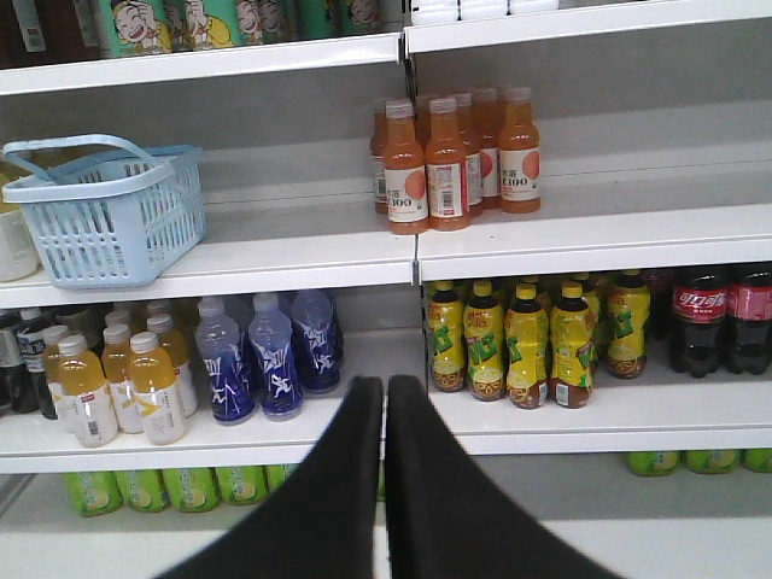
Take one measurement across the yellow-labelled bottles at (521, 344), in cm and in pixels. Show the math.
Actual span ≈ 6.2 cm
Edge pixels: (507, 344), (547, 344)
Apparent span = 547 − 507 = 40 px
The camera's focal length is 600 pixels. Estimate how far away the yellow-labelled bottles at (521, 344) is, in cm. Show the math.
Distance = focal length × actual span ÷ apparent span = 600 × 6.2 ÷ 40 = 93.0 cm
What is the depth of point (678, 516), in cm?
106.7
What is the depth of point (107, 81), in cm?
75.5
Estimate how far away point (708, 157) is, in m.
1.093
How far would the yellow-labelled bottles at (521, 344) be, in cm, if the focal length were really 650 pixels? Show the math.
Distance = focal length × actual span ÷ apparent span = 650 × 6.2 ÷ 40 = 100.8 cm
